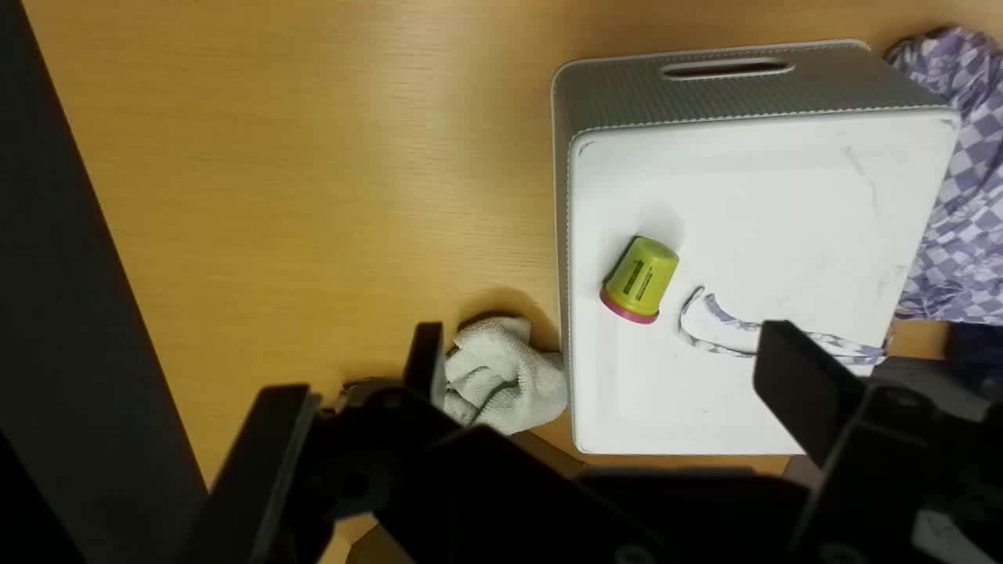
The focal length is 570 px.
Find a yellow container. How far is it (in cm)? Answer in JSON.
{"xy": [641, 278], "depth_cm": 45.3}
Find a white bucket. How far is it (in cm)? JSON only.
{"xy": [752, 196], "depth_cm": 43.8}
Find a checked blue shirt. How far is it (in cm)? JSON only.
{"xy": [968, 211], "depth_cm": 47.8}
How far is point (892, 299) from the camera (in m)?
0.478
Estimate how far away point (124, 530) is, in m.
1.015
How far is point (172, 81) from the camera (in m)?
0.584
